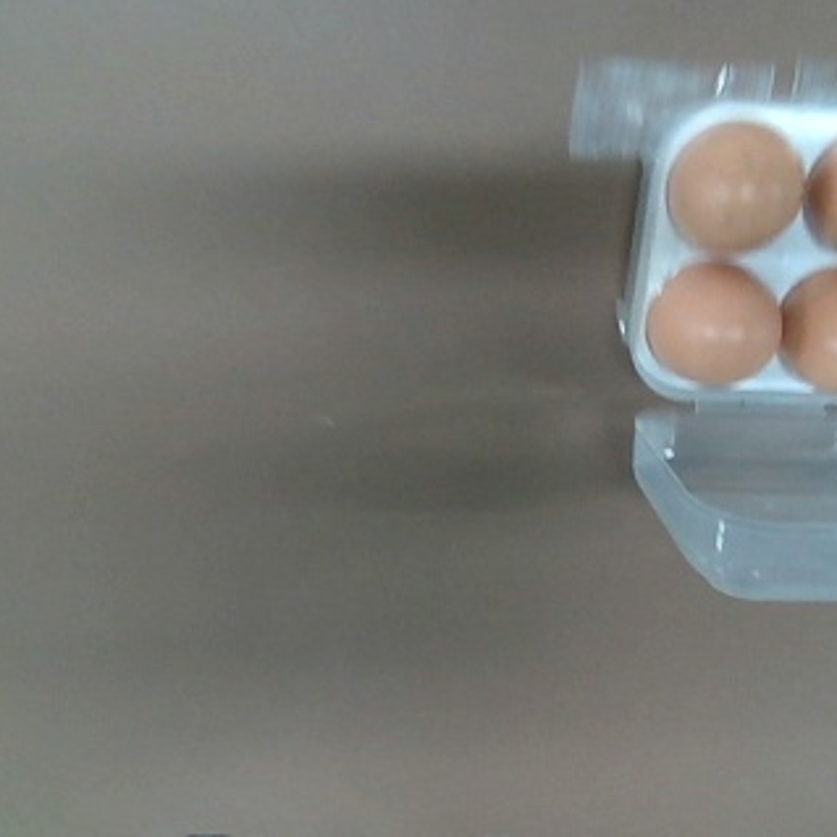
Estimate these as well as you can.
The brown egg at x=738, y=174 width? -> 4.2 cm
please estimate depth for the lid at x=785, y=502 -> 32.6 cm
